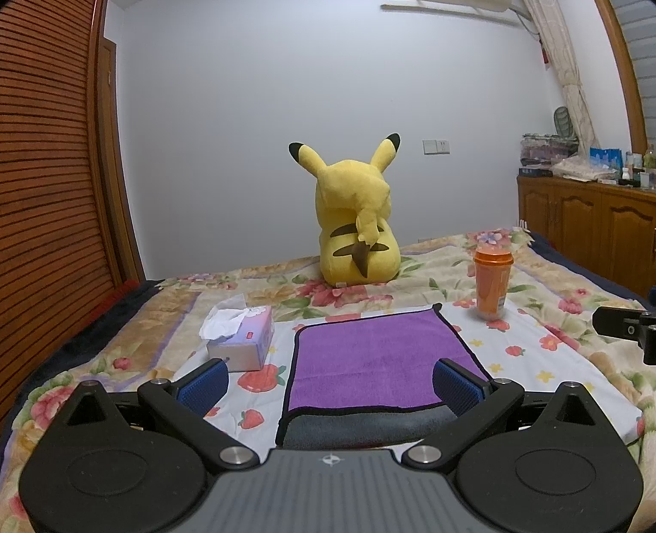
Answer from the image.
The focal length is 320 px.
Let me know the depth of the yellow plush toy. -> Approximately 0.842 m
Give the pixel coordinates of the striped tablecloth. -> Not found
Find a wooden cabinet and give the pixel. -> (595, 231)
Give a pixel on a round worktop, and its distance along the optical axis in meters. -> Not in view
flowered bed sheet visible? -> Yes
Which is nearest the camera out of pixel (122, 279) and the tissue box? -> The tissue box
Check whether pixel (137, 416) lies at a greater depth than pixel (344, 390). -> No
